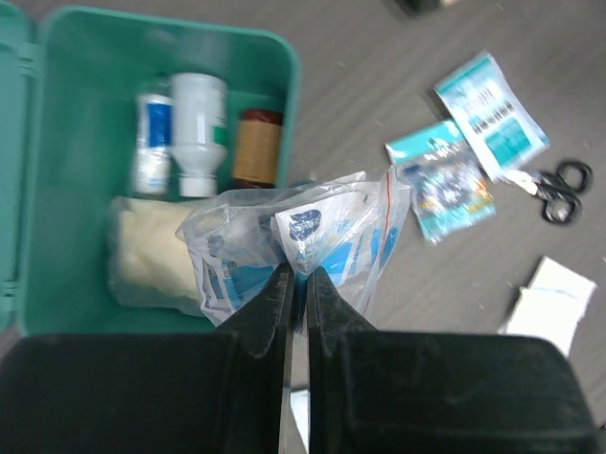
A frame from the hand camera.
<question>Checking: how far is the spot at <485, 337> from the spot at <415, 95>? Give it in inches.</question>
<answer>Around 13.8 in.</answer>
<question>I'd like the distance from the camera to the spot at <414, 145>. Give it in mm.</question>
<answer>Around 346 mm.</answer>
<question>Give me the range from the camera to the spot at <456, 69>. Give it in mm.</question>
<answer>Around 345 mm.</answer>
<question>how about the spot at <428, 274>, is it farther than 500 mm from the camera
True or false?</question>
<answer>False.</answer>
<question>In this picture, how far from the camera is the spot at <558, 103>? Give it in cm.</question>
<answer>Around 34.8 cm.</answer>
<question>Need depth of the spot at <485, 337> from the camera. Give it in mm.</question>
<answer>Around 34 mm.</answer>
